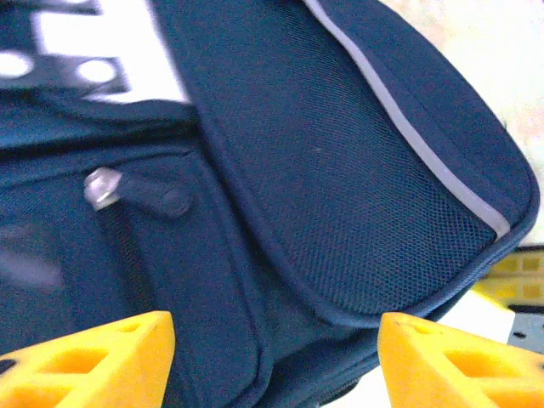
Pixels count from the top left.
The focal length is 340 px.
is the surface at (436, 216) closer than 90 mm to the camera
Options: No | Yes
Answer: No
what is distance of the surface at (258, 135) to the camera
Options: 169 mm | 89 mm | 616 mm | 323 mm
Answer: 169 mm
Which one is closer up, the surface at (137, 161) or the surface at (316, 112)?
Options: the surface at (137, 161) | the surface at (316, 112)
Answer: the surface at (137, 161)
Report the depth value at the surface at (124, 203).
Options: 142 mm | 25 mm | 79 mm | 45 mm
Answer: 142 mm
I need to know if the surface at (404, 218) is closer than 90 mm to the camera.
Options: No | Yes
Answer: No
